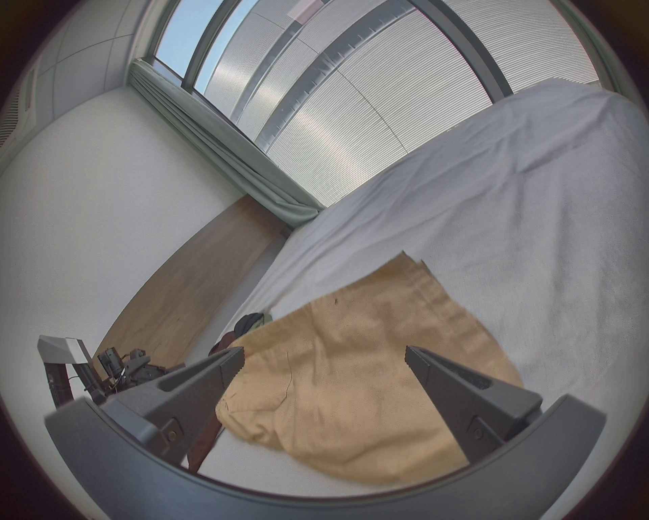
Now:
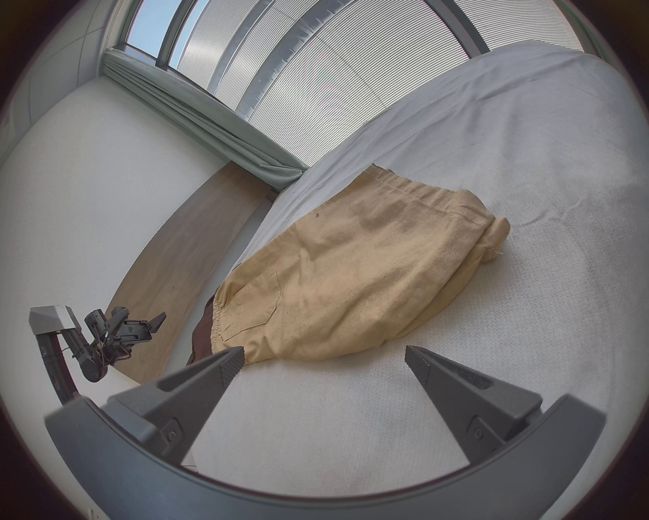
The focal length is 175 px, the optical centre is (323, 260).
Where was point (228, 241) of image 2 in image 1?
[238, 276]
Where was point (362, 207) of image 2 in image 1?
[389, 311]
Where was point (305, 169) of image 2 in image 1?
[321, 209]
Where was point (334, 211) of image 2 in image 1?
[356, 302]
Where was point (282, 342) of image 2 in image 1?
[294, 447]
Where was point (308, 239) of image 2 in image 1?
[325, 331]
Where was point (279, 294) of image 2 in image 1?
[289, 379]
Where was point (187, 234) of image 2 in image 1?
[197, 266]
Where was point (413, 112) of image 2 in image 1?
[441, 170]
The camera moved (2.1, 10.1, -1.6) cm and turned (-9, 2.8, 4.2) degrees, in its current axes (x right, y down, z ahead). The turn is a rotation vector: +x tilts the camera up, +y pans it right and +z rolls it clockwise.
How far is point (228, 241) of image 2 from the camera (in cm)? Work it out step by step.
Same point in image 1: (238, 276)
Lens distortion: too large to triangulate
Depth by eye ~ 99.1 cm
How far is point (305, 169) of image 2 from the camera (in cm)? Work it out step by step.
Same point in image 1: (321, 209)
Lens distortion: too large to triangulate
Depth by eye ~ 114.5 cm
